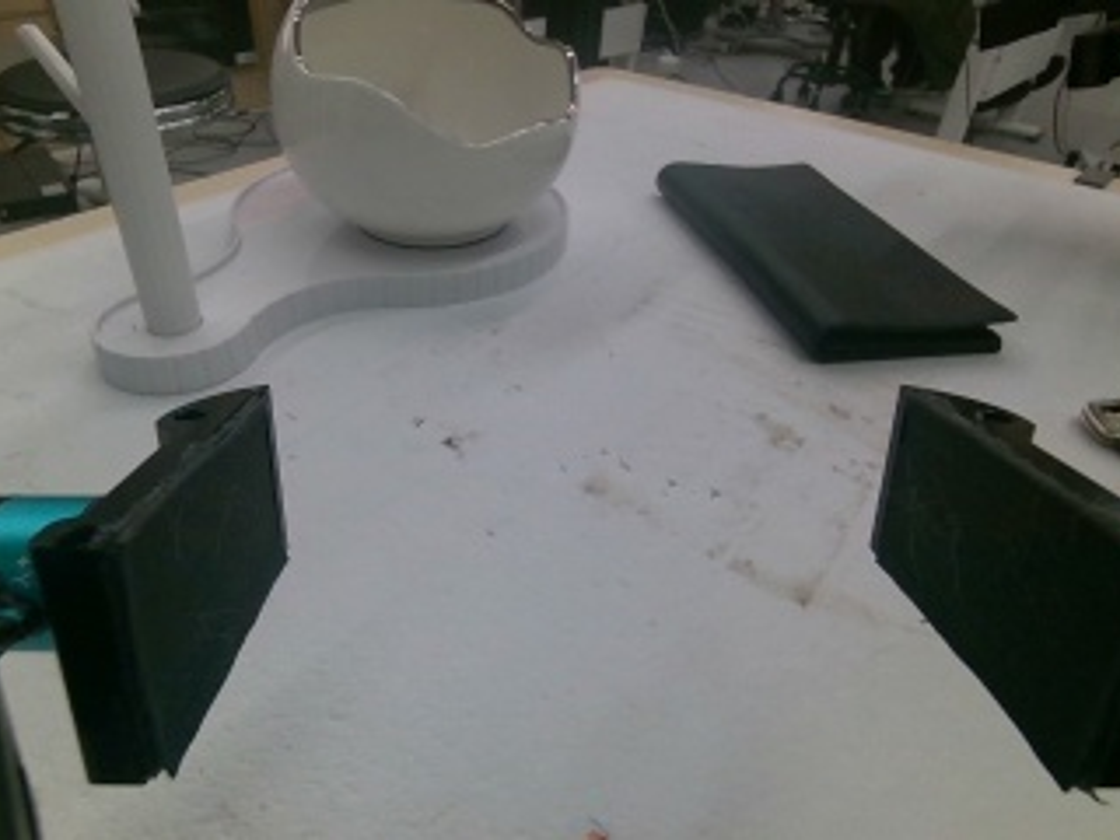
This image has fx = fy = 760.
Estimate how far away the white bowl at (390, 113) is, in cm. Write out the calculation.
Physical size ~ 12.3 cm
Edge pixels: (274, 122), (572, 122)
Apparent size = 572 - 274 = 298 px
Depth = focal length * physical size / apparent size = 760 * 12.3 / 298 = 31.4 cm
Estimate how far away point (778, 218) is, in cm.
38.1
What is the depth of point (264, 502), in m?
0.097
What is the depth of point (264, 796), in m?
0.161
